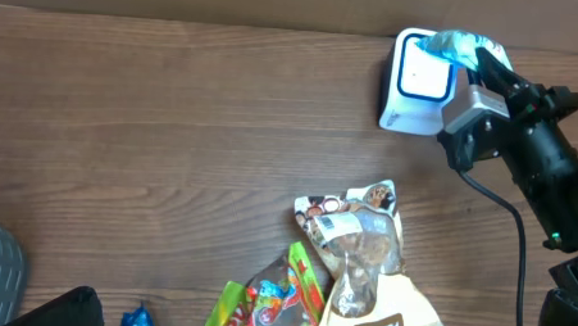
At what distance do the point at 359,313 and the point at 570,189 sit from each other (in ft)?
0.838

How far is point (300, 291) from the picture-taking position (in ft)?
1.518

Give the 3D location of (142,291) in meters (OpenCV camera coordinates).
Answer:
(-0.170, 0.151, 0.497)

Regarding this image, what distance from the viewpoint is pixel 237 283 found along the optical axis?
509mm

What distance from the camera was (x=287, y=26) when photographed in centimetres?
63.9

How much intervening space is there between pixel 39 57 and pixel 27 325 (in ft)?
2.011

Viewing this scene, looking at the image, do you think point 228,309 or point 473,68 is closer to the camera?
point 473,68

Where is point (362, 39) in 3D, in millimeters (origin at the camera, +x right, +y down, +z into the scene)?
(114, -192, 639)

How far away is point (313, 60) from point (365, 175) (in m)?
0.189

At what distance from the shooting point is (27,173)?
1.746ft

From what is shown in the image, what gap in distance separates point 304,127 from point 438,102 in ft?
0.605

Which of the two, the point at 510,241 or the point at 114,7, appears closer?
the point at 510,241

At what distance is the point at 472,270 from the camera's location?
1.754 feet

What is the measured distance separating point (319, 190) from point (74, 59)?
379 mm

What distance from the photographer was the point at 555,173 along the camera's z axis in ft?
1.138

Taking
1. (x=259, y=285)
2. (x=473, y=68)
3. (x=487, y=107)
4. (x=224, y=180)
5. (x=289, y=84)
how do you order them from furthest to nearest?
(x=289, y=84) → (x=224, y=180) → (x=259, y=285) → (x=473, y=68) → (x=487, y=107)

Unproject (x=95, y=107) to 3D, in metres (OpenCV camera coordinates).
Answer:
(-0.255, -0.074, 0.567)

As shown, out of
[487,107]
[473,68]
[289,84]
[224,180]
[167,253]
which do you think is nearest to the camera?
[487,107]

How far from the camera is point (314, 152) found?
572 millimetres

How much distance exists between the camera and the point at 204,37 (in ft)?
2.020

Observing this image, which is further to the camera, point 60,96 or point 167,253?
point 60,96

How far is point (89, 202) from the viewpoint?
52.6 cm

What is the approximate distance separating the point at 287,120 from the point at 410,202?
8.02 inches
